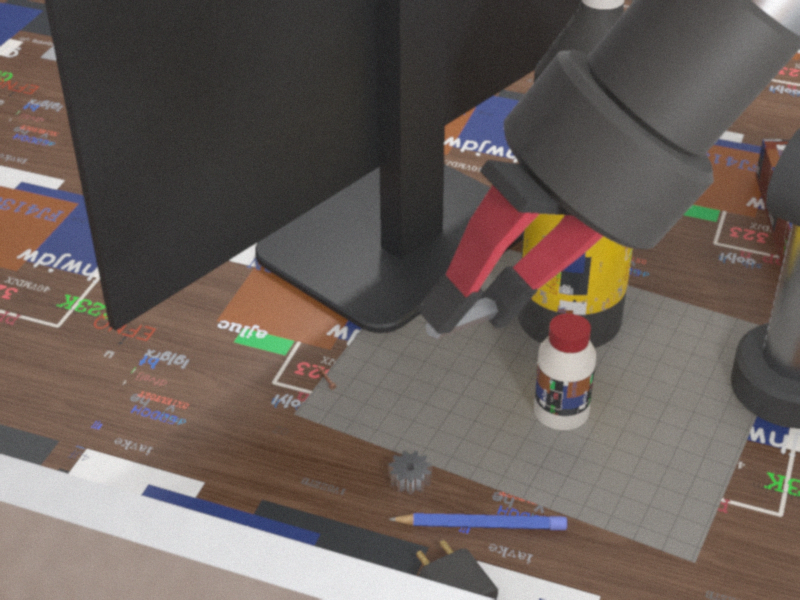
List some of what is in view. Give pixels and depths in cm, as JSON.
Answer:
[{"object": "bottle", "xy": [565, 373], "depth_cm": 98.3}, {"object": "monitor", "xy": [284, 136], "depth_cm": 101.3}]

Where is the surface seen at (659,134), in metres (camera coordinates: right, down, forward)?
(0.097, -0.062, 0.496)

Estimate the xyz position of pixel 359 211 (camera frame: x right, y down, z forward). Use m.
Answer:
(-0.037, -0.081, 1.218)

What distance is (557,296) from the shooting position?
1.056 m

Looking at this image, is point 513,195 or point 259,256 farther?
point 259,256

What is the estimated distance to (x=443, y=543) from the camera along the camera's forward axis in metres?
0.925

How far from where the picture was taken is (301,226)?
3.943ft

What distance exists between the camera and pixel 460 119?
53.24 inches

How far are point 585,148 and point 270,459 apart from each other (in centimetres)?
56.2

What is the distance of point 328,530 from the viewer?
37.35 inches

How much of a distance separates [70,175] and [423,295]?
0.388 metres

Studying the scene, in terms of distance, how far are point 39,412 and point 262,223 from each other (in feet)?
0.749

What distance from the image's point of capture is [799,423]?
1012 millimetres

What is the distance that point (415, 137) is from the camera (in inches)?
43.19

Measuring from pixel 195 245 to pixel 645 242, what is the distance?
21.13 inches

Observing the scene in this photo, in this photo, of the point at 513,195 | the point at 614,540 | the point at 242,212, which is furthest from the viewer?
the point at 242,212

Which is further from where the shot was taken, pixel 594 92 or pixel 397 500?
pixel 397 500

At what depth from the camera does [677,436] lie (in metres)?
1.016
